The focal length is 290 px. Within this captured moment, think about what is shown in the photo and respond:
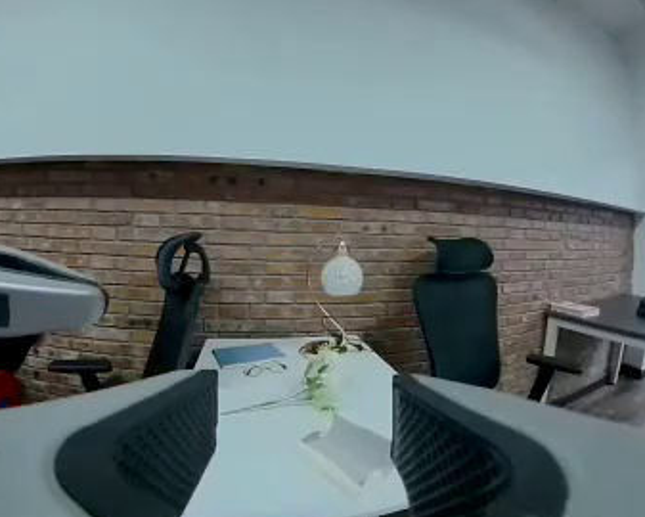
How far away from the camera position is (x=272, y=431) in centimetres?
54.6

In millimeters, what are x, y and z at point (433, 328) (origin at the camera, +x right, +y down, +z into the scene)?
(416, 264, 1053)

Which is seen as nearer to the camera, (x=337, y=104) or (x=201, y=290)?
(x=201, y=290)

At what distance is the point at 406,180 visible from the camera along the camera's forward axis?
125.2 centimetres

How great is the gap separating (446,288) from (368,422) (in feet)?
2.30

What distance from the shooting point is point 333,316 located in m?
1.21

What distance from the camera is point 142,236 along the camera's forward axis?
102.6 cm

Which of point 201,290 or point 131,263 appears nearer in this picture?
point 201,290

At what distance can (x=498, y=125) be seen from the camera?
121.8 cm

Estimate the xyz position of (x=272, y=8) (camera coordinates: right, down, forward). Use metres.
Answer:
(-0.195, -1.031, 0.948)

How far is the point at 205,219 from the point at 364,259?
671 millimetres

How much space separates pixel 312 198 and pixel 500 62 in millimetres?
1264

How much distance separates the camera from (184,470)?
0.257 feet

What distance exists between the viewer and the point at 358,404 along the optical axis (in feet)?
2.19

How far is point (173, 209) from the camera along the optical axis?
3.435 ft

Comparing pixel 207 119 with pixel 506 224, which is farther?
pixel 506 224

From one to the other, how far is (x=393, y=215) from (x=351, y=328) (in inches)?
20.48
